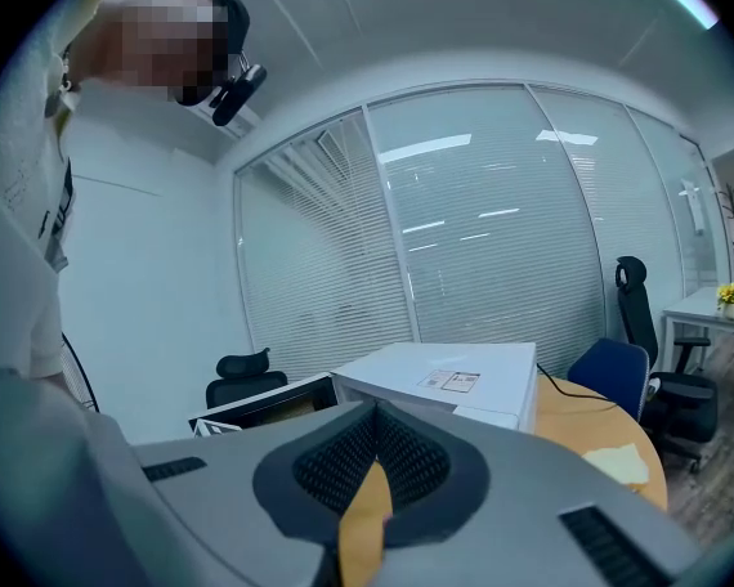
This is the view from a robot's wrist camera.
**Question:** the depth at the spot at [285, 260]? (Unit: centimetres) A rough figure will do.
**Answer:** About 118 centimetres.

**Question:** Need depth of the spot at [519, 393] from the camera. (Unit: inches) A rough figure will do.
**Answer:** It's 9 inches away.

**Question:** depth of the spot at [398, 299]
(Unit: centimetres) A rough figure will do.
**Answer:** I'd say 99 centimetres.

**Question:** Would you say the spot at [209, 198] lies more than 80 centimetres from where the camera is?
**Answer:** yep

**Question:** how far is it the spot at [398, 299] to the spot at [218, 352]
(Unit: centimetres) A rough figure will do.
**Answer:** 130 centimetres

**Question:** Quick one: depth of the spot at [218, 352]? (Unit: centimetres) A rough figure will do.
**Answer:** That's 116 centimetres.

